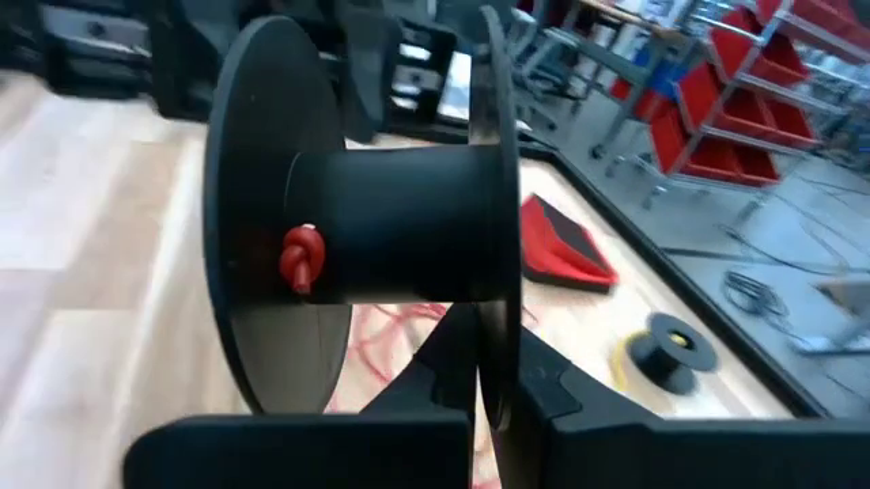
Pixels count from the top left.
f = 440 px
how much to move the arm left or right and up or down so it lines up with the bare black reel seen at <367, 251>
Reply in plain English.
Answer:
Needs 2.5 cm to the left and 2.1 cm up to point at the bare black reel seen at <367, 251>.
distance camera the bare black reel seen at <367, 251>
Reply in plain English.
Answer:
I'd estimate 9.4 cm.
